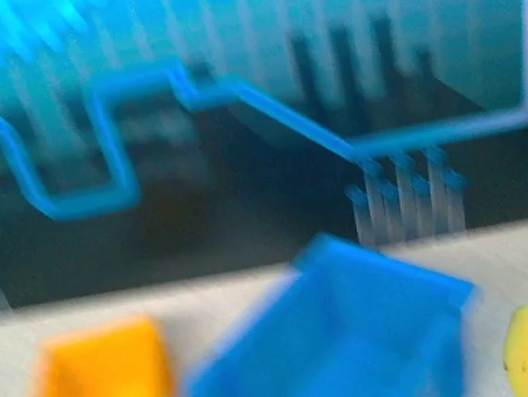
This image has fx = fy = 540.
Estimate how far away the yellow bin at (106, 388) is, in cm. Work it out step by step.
Physical span ≈ 12.7 cm
Edge pixels: (39, 388), (173, 388)
Span in pixels = 173 - 39 = 134 px
Distance from the camera = focal length × physical span / span in pixels = 540 × 12.7 / 134 = 51.2 cm
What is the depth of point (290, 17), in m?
0.560
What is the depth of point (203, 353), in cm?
58.8
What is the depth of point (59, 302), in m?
0.737
